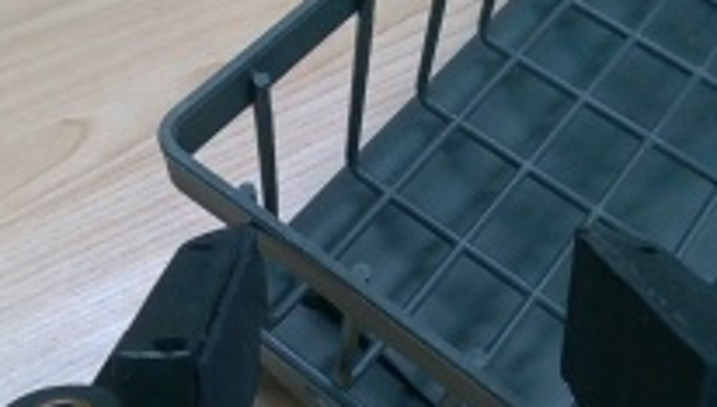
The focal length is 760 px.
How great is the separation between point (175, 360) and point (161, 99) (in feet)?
0.59

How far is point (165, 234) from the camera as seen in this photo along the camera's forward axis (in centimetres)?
21.6

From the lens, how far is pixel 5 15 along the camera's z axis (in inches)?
9.96

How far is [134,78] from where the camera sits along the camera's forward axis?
0.799 feet

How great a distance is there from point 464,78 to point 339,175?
0.06 metres

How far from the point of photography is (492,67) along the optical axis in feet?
0.80

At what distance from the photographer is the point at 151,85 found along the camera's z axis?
0.24m

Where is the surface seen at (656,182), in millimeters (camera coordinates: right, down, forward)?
(88, -6, 227)

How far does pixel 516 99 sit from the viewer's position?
0.24 m

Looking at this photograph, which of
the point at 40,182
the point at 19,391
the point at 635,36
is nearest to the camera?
the point at 19,391

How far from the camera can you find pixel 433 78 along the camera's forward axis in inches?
9.50

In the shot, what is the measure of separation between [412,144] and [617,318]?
14.2 centimetres

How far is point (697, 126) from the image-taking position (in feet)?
0.78

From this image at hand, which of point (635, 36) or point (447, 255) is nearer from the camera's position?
point (447, 255)

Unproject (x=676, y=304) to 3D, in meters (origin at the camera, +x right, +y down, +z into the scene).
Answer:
(0.035, 0.011, 0.082)

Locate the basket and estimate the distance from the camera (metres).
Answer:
(649, 50), 0.241 metres

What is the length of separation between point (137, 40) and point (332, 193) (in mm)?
90

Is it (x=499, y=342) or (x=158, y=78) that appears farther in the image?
(x=158, y=78)
